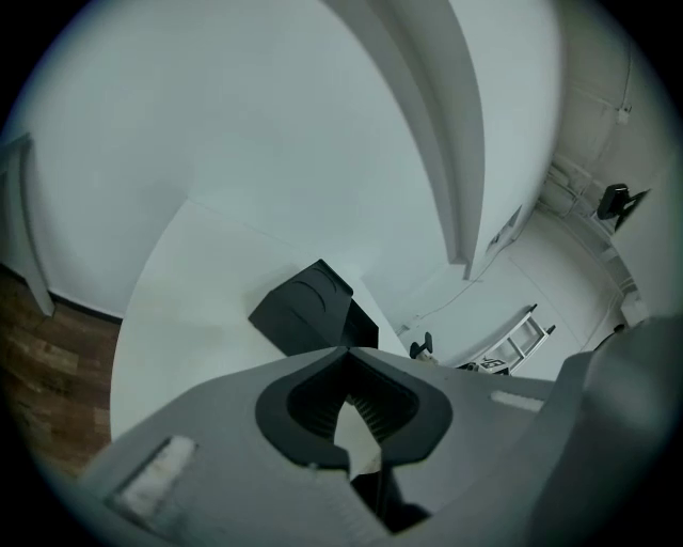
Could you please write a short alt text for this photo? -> A wide-angle view past a gripper shows a dark angular object on a white surface in a pale room.
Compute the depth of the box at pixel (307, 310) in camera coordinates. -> The box at pixel (307, 310) sits about 0.256 meters away.
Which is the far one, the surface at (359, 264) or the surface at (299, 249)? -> the surface at (359, 264)
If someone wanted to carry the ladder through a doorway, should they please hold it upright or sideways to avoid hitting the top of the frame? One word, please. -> Sideways
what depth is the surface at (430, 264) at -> I'd estimate 1.156 meters.
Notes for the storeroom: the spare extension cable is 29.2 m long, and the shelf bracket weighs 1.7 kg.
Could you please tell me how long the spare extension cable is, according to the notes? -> 29.2 m
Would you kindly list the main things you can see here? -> Gripper, black angular object, white surface, walls, ladder, wooden floor
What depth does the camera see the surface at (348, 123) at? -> 0.313 meters.
